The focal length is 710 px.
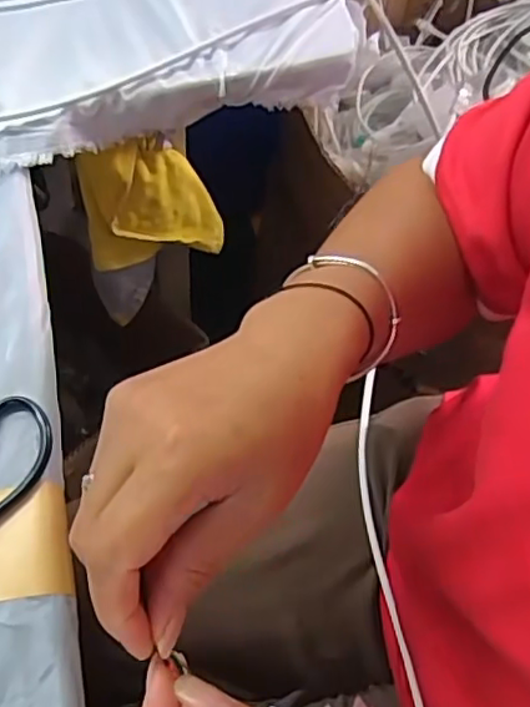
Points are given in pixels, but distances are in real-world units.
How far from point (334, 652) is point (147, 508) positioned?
29.0 centimetres

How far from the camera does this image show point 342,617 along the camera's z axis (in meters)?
0.454

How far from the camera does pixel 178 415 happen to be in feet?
0.779

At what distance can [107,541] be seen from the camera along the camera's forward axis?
0.222 meters

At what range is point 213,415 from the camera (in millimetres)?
242

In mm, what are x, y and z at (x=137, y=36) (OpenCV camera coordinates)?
(-90, -216, 496)

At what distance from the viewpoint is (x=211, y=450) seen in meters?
0.233

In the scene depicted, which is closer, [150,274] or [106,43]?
[106,43]

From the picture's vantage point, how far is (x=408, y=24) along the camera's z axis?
102.2 centimetres

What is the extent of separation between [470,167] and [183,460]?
22.2 centimetres

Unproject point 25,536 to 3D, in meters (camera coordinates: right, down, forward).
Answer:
(-0.125, 0.096, 0.348)

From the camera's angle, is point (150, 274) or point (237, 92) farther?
point (150, 274)

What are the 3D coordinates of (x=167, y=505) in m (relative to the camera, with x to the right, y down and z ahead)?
(-0.033, 0.051, 0.227)

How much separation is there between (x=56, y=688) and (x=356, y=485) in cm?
23.5

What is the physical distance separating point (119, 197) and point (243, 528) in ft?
1.459

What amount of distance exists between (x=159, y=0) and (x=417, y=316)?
298 mm

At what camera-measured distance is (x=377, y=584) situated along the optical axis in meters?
0.457

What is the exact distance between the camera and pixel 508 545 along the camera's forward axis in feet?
0.888

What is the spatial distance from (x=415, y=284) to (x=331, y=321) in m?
0.117

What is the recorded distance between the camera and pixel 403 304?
40.2cm
